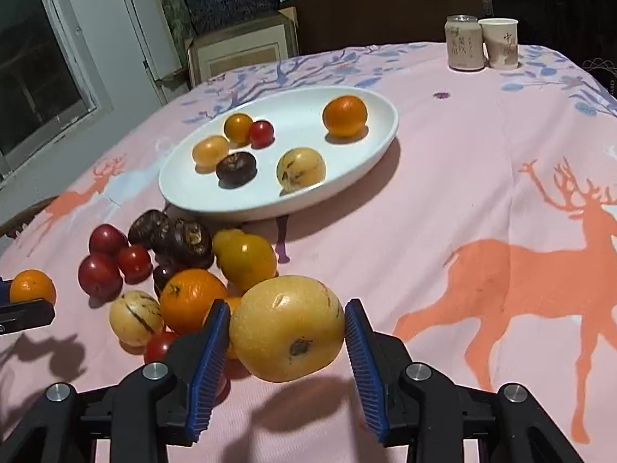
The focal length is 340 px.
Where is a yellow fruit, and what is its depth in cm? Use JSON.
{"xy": [287, 325], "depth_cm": 11.0}
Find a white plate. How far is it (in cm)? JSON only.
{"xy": [293, 113], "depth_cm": 42.9}
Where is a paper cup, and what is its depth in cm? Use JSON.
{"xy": [499, 31], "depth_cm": 39.7}
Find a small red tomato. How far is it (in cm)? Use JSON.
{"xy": [260, 130], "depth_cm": 37.8}
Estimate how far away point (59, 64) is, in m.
1.167
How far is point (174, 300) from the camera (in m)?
0.191
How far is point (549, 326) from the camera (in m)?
0.141
